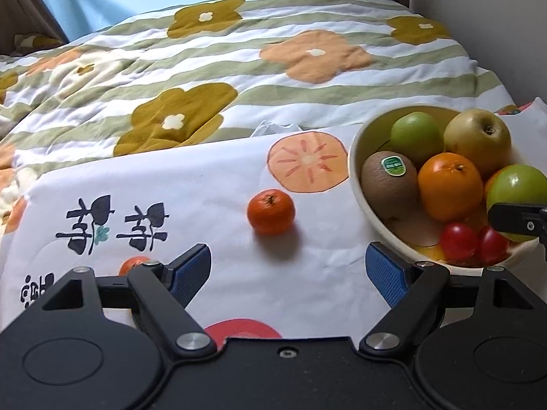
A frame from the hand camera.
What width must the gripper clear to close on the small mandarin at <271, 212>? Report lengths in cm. 3.9 centimetres.
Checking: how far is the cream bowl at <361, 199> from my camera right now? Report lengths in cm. 24.3 centimetres.
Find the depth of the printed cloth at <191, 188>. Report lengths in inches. 11.8 inches.
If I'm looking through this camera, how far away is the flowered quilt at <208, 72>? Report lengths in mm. 752 millimetres.
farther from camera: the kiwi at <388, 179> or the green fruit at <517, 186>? The kiwi.
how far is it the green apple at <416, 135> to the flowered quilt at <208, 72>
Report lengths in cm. 61.6 centimetres.
